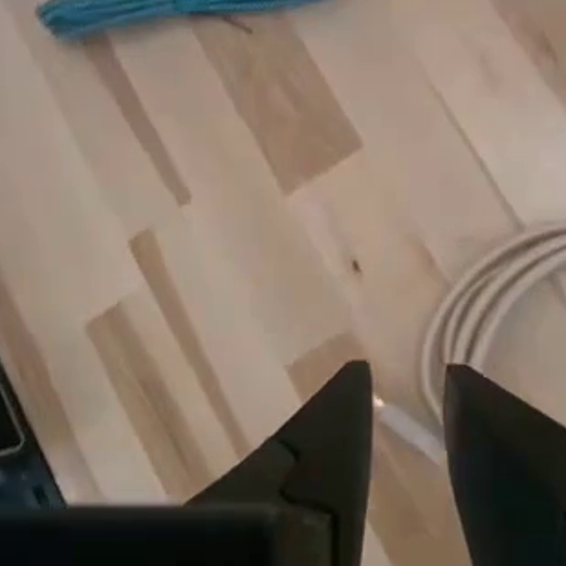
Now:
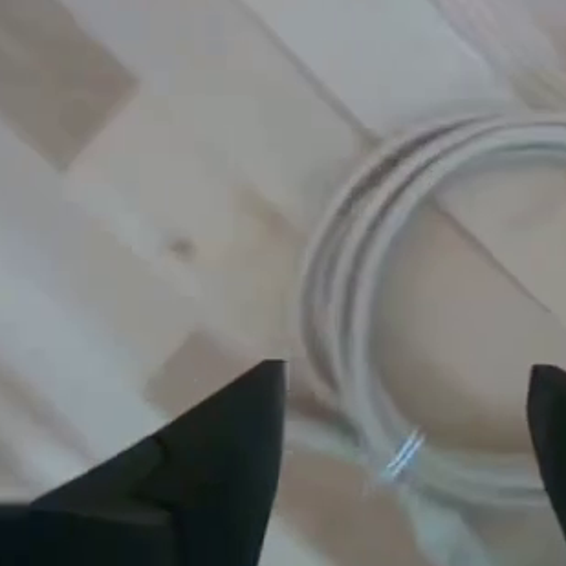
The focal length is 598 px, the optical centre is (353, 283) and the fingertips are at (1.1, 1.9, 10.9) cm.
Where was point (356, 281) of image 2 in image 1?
[481, 324]
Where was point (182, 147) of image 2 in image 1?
[378, 197]
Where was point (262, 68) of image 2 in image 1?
[452, 158]
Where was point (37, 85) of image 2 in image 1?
[290, 131]
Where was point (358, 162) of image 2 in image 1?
[505, 239]
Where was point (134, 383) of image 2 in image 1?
[282, 361]
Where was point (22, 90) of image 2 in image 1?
[278, 132]
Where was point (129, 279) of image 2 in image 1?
[307, 281]
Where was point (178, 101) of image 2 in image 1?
[385, 165]
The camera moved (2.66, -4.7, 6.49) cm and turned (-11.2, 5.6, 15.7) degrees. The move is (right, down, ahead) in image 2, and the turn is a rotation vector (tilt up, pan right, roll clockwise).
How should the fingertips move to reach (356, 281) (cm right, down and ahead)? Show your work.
Match in image 1: (481, 324)
Lens distortion: small
Corrected for the turn = (481, 324) rotated by (11.2, -5.6, -15.7) degrees = (413, 180)
Shift in y = 180 - 281 = -101 px
Pixels from centre = 180 - 283 = -103 px
Depth = (focal length · move down - pixels from centre · move ahead) / shift = (598 · (-4.7) - (-103) · 6.49) / (-101) = (-2810.6 - (-668.47)) / (-101) = -2142.13 / (-101) = 21.2 cm
Right of the camera = (x - centre x) · depth / focal length = (356 - 353) · 21.2 / 598 = 0.1 cm
Down from the camera = (y - centre y) · depth / focal length = (281 - 283) · 21.2 / 598 = -0.1 cm
From the fingertips = (right, down, depth) - fingertips = (0.1, -0.1, 21.2) - (1.1, 1.9, 10.9) = (-1.0, -2.0, 10.3) cm
Would the fingertips close on that exact spot? no
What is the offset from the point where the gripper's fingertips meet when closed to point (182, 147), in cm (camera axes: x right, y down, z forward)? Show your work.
Match in image 1: (378, 197)
Lens distortion: small
Corrected for the turn = (378, 197) rotated by (11.2, -5.6, -15.7) degrees = (278, 78)
Shift in x = 278 - 182 = 96 px
Pixels from centre = 278 - 353 = -75 px
Depth = (focal length · move right - pixels from centre · move ahead) / shift = (598 · 2.66 - (-75) · 6.49) / 96 = (1590.68 - (-486.75)) / 96 = 2077.43 / 96 = 21.6 cm
Right of the camera = (x - centre x) · depth / focal length = (182 - 353) · 21.6 / 598 = -6.2 cm
Down from the camera = (y - centre y) · depth / focal length = (147 - 283) · 21.6 / 598 = -4.9 cm
From the fingertips = (right, down, depth) - fingertips = (-6.2, -4.9, 21.6) - (1.1, 1.9, 10.9) = (-7.3, -6.8, 10.7) cm
Would the fingertips close on that exact spot? no
